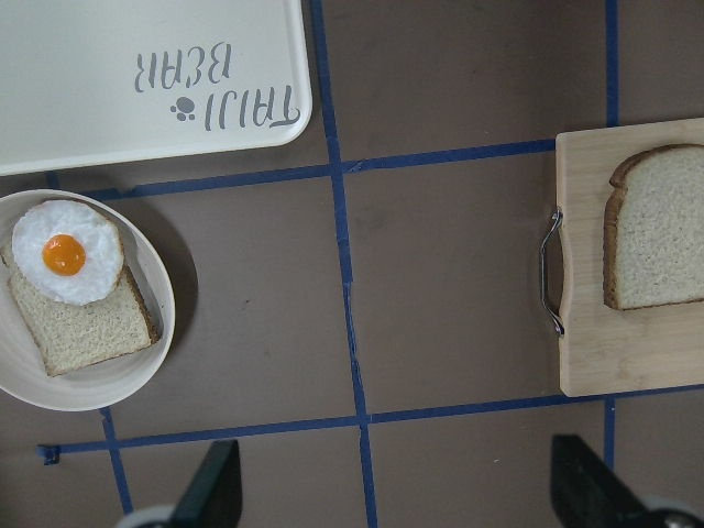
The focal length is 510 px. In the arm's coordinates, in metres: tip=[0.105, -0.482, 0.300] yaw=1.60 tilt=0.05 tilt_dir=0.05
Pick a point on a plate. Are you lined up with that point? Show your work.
Plate: at (99, 385)
Going straight down, the gripper lands at: (367, 274)
Error right in the image ≈ -0.251 m
Error up in the image ≈ -0.099 m
Image right, in the arm's axes = (cos(yaw), sin(yaw)) = (cos(1.60), sin(1.60)) = (-0.029, 1.000)
Image up, in the arm's axes = (-sin(yaw), cos(yaw)) = (-1.000, -0.029)
Move = error right * image right + error up * image up = -0.251 * (-0.029, 1.000) + (-0.099) * (-1.000, -0.029) = (0.106, -0.248) m
New position = tip + move = (0.105, -0.482) + (0.106, -0.248) = (0.211, -0.730) m
Distance to move = sqrt(0.106^2 + (-0.248)^2) = 0.270 m
Lined up (within 0.02 m)? 0.270 >= 0.02, so no
